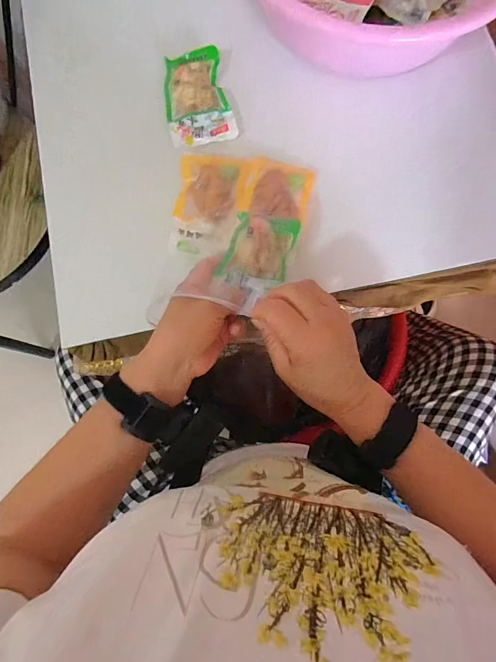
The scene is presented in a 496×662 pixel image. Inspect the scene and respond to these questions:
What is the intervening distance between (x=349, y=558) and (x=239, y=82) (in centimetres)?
53.5

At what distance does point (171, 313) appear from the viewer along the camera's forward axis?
31.9 cm

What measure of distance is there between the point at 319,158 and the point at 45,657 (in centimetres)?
50.5

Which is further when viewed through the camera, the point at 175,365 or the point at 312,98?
the point at 312,98

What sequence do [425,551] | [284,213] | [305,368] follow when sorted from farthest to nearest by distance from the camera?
1. [284,213]
2. [305,368]
3. [425,551]

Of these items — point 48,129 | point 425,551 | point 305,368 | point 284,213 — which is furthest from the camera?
point 48,129

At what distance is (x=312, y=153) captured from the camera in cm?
47.0

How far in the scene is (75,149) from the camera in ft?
1.499

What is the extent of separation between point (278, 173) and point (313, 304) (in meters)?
0.225

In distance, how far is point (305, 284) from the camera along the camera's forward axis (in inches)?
12.29

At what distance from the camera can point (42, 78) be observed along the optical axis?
0.479 metres

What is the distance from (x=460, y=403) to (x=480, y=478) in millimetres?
206

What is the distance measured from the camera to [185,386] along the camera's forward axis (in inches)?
12.69

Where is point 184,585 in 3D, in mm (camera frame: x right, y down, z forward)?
(-34, 134, 195)

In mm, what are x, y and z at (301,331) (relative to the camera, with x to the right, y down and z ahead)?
(42, 0, 291)

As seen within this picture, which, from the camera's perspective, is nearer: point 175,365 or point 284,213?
point 175,365

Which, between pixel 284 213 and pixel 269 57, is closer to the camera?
pixel 284 213

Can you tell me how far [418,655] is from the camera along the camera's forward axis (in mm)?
162

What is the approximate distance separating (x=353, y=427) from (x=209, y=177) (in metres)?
0.325

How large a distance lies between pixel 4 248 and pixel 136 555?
0.537 m

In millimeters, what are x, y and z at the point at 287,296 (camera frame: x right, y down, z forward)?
(32, -28, 300)

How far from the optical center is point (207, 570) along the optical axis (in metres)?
0.202

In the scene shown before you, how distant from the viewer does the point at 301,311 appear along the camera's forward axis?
29.6 centimetres
